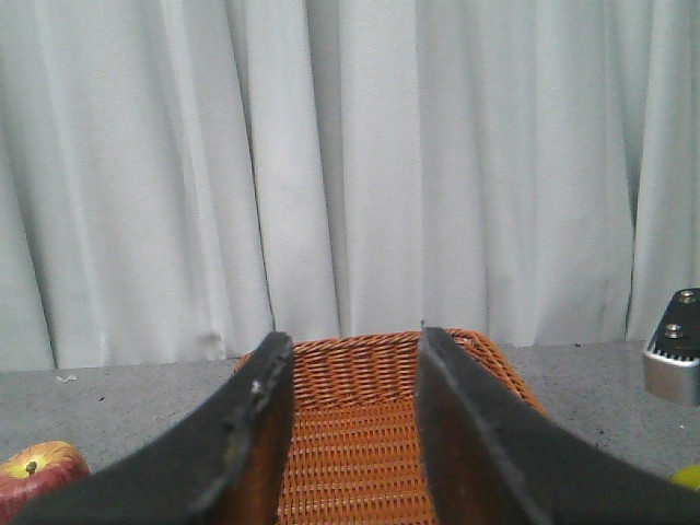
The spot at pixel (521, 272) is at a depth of 654 millimeters.
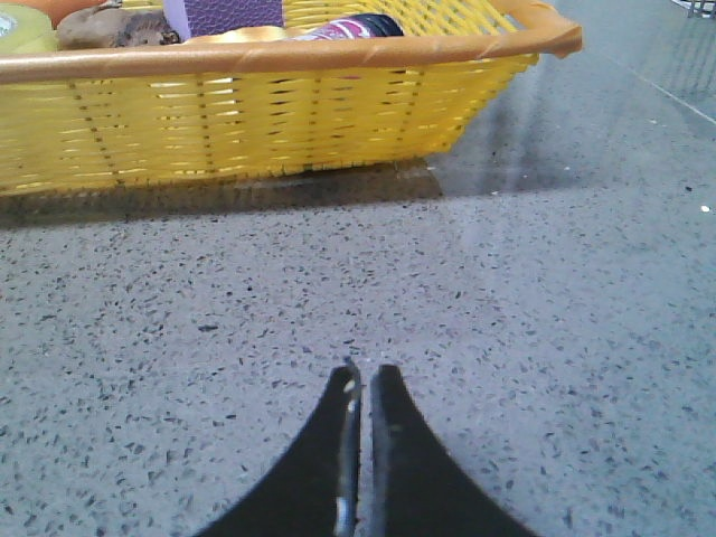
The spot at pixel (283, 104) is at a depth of 211 millimeters.
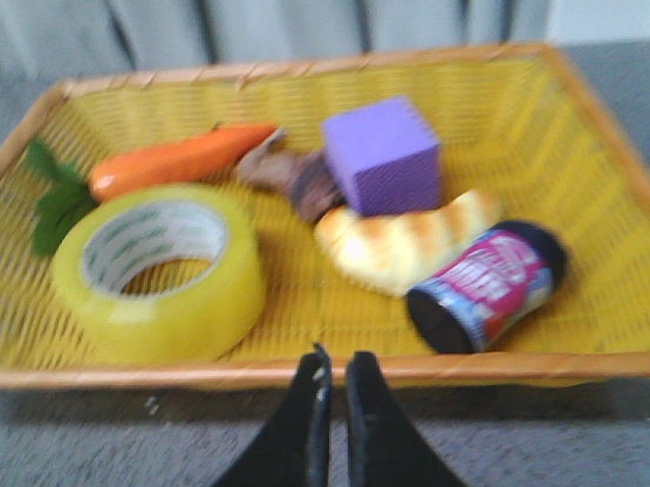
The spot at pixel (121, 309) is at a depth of 298 millimeters.
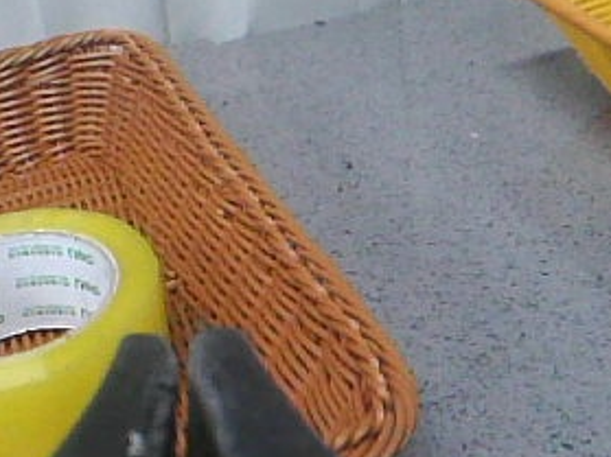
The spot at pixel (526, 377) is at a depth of 430 millimeters.
